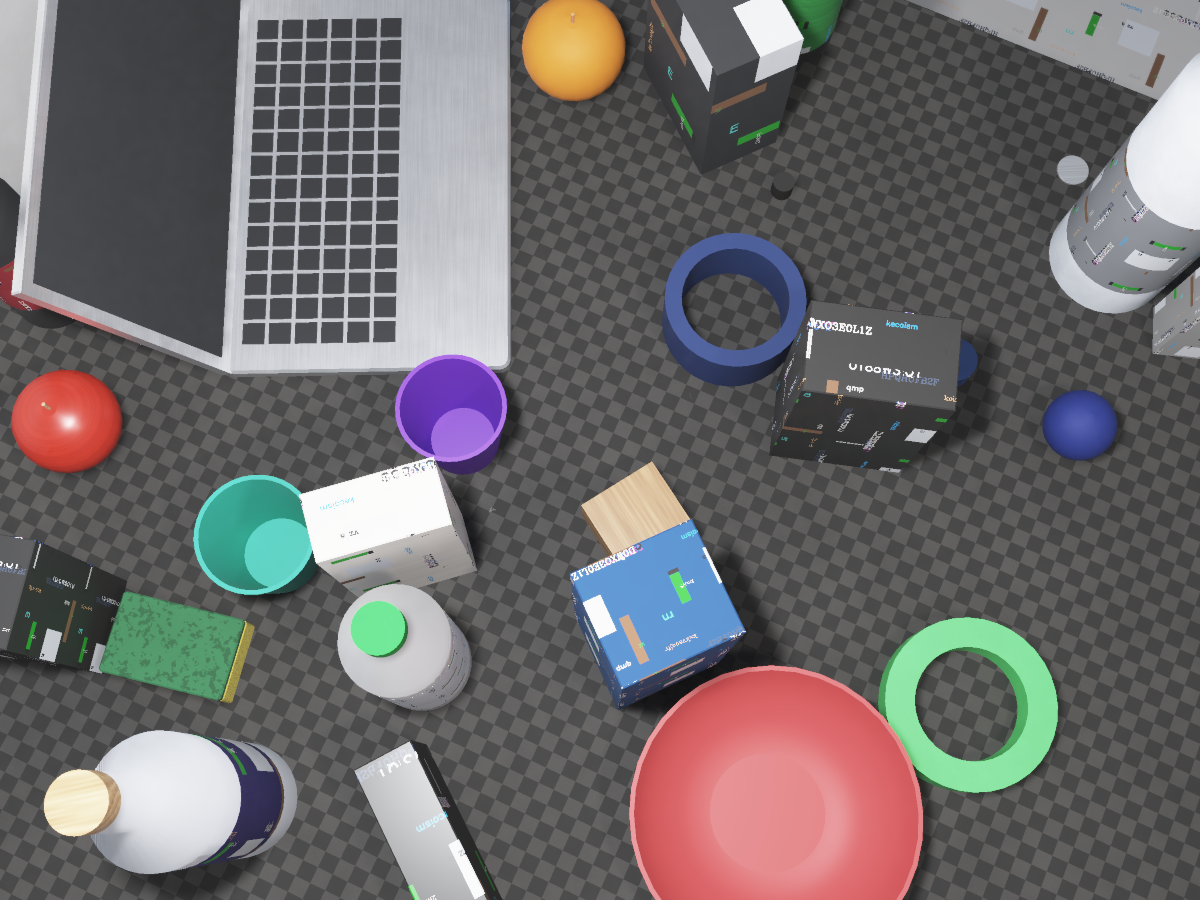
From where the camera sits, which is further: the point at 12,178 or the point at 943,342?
the point at 12,178

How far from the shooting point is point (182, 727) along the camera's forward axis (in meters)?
0.939

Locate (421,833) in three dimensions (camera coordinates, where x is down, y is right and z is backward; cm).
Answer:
(23.5, -11.0, -84.0)

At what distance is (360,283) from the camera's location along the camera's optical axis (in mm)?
1004

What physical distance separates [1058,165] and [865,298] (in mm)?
185

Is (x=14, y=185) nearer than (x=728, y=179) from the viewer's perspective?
No

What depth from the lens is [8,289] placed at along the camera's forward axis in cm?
93.1

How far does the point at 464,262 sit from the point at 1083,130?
0.484m

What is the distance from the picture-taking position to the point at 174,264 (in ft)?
3.115

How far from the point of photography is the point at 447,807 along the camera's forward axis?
86.7 cm

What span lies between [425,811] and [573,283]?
39.8 cm

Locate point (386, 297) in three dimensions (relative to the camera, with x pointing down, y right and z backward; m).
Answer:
(-0.112, -0.156, -1.002)

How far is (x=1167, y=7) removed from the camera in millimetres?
2043

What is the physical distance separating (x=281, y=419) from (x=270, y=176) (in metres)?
0.187

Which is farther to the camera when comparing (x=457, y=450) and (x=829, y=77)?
(x=829, y=77)

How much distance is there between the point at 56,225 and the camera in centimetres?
85.7

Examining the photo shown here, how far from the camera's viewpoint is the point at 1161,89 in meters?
2.010
